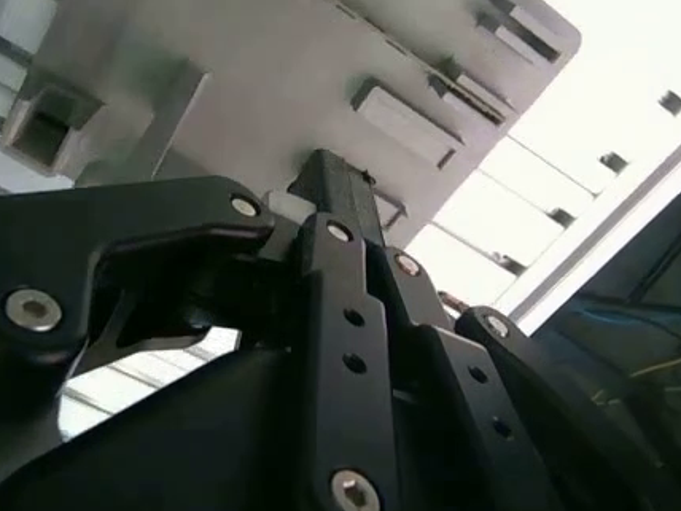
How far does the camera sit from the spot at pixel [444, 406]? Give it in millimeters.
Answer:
93
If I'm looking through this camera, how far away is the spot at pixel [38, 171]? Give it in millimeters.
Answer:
280
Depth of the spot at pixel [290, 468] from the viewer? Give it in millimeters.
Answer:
69
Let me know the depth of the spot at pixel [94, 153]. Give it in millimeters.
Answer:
317
